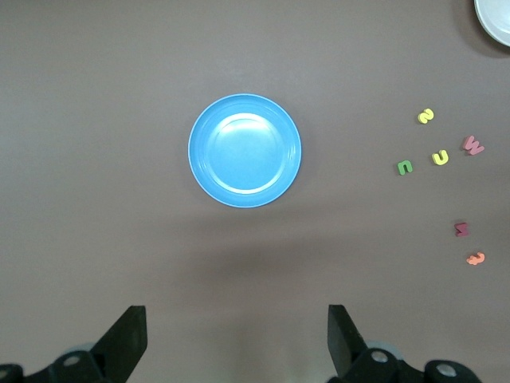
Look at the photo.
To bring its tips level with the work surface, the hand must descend 16.4 inches.
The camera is 22.4 inches above the work surface.
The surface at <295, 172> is 0.8 inches above the work surface.
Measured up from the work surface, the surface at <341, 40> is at 0.0 inches.
